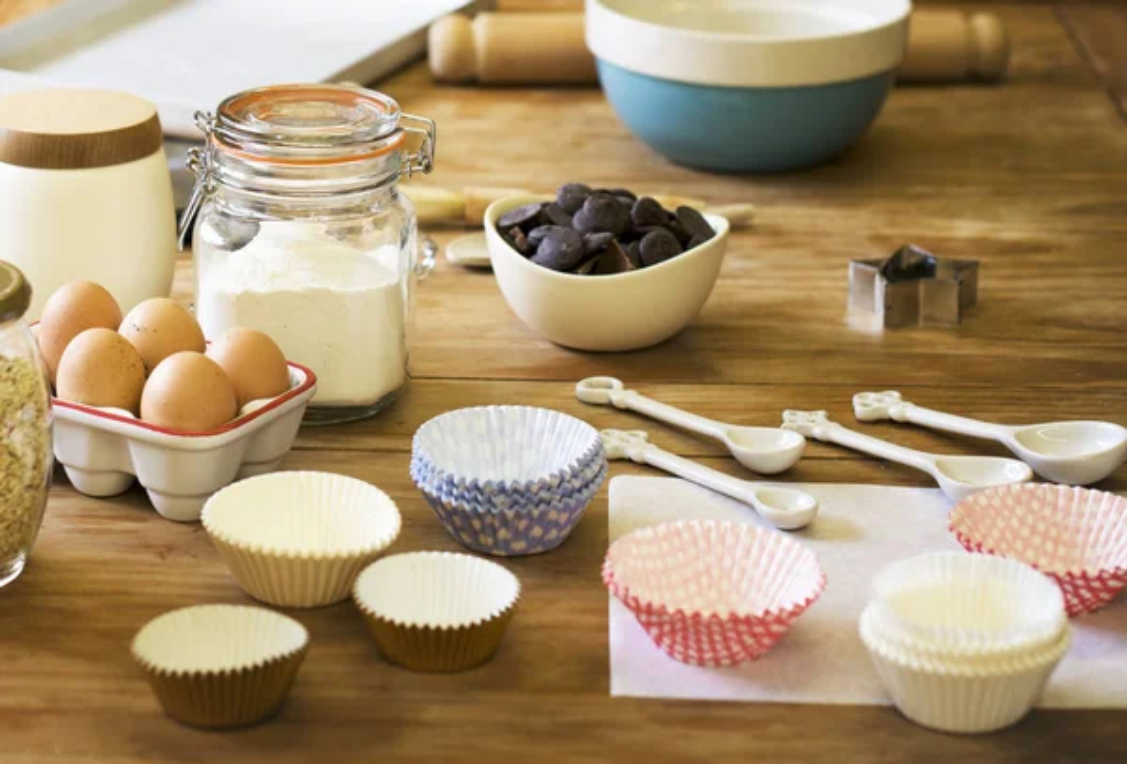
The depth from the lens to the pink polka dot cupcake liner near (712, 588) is 0.99 meters.
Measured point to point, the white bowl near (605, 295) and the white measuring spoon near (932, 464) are 0.21 meters apart.
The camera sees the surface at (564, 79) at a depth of 1.82 meters.
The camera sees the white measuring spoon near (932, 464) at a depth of 1.11 meters.
